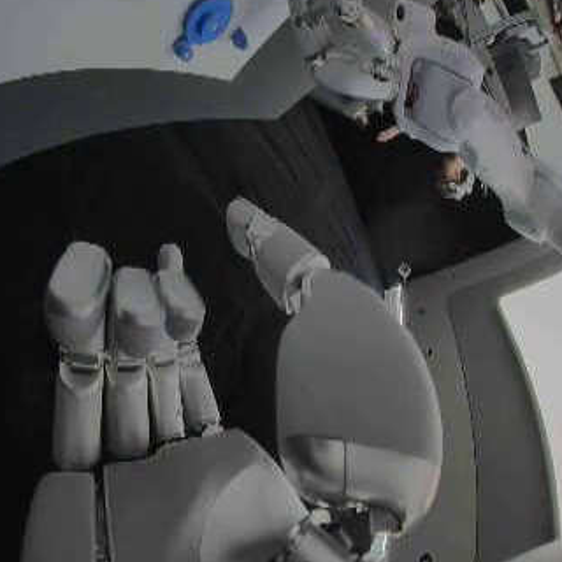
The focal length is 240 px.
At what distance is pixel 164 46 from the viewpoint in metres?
0.196

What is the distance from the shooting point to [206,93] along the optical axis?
0.361 meters

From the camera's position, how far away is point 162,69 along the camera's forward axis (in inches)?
8.88

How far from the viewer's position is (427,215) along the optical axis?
295.5 cm

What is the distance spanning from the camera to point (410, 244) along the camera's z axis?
3.158 m

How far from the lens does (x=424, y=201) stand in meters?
2.901

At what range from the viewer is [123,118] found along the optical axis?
0.833 feet

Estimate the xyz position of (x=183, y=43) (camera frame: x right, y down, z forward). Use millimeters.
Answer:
(-94, -216, 201)

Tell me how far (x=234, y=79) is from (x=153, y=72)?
0.193m

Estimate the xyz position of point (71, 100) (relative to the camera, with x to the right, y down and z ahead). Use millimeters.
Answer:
(-206, -160, 155)

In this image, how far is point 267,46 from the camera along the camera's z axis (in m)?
0.341

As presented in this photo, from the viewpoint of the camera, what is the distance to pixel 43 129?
0.146 m

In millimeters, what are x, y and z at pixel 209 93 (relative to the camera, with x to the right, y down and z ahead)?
(-115, -276, 371)
